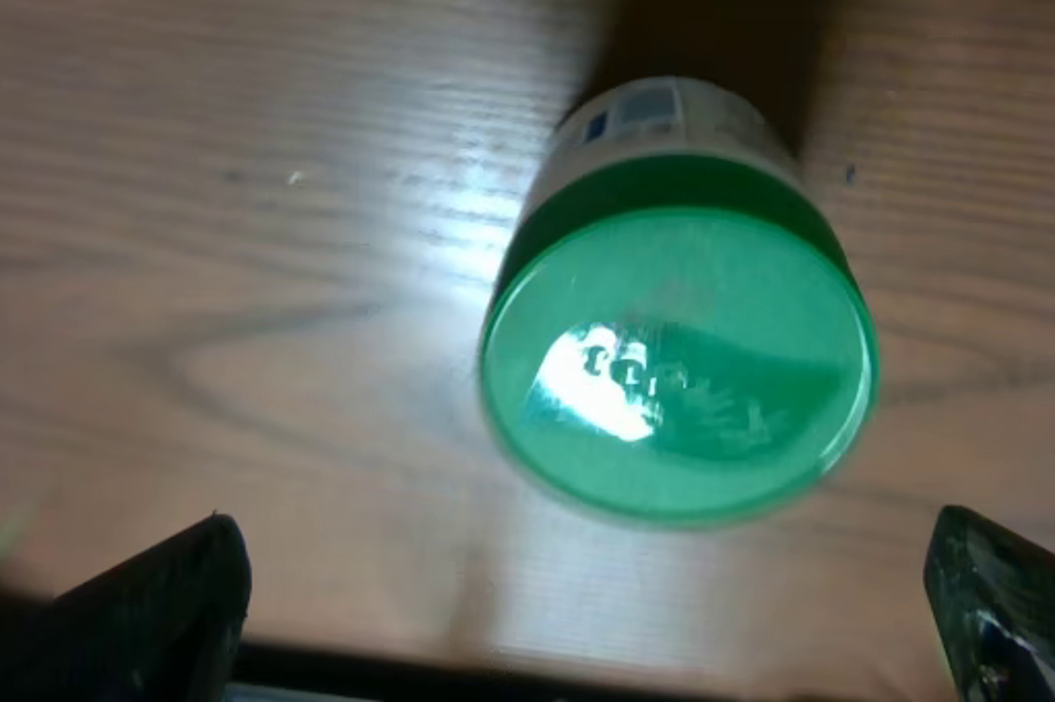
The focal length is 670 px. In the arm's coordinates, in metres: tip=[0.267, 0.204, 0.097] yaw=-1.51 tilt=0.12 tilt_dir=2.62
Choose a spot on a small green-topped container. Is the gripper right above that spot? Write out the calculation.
Small green-topped container: at (680, 362)
Spot straight below the gripper: (586, 453)
Error right in the picture: about 0.014 m
Error up in the picture: about 0.019 m
Picture right, in the arm's axes = (cos(yaw), sin(yaw)) = (cos(-1.51), sin(-1.51)) = (0.061, -0.998)
Picture up, in the arm's axes = (-sin(yaw), cos(yaw)) = (0.998, 0.061)
Move = error right * picture right + error up * picture up = 0.014 * (0.061, -0.998) + 0.019 * (0.998, 0.061) = (0.020, -0.013) m
Target = tip + move = (0.267, 0.204) + (0.020, -0.013) = (0.287, 0.191) m
Distance to move = sqrt(0.020^2 + (-0.013)^2) = 0.024 m
Lined up (within 0.02 m)? 0.024 >= 0.02, so no
